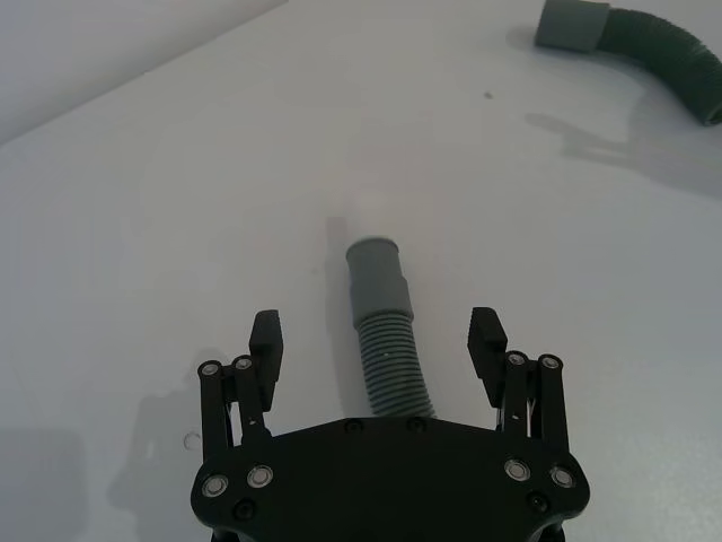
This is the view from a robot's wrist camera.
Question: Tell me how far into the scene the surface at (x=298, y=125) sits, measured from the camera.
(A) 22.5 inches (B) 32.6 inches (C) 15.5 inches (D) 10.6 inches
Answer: (D)

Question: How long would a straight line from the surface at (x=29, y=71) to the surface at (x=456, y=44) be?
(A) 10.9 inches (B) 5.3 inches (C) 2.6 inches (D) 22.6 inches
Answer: (A)

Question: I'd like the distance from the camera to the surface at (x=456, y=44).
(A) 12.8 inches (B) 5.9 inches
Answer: (A)

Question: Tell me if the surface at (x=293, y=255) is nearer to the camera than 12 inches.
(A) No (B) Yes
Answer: (B)

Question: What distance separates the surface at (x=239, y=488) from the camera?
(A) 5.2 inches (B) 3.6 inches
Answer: (B)

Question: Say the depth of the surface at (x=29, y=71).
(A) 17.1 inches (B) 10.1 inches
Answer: (B)

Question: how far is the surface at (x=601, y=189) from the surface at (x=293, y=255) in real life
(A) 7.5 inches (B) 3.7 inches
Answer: (A)

